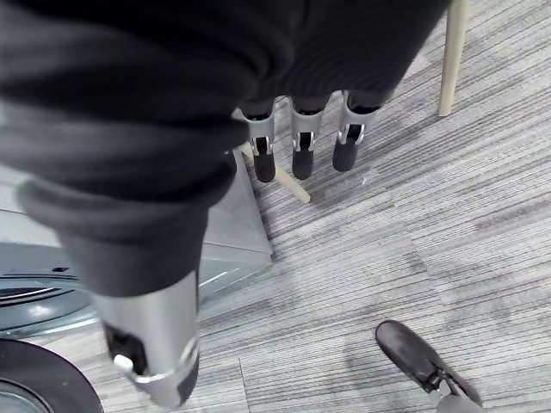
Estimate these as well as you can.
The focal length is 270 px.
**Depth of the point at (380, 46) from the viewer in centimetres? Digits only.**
7.1

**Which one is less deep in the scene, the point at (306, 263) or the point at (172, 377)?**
point at (172, 377)

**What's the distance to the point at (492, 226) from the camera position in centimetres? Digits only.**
47.5

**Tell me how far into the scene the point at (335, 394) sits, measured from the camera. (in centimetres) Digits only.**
54.4

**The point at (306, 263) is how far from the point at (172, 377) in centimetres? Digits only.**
53.2

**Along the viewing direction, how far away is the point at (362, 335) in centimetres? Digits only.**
53.7

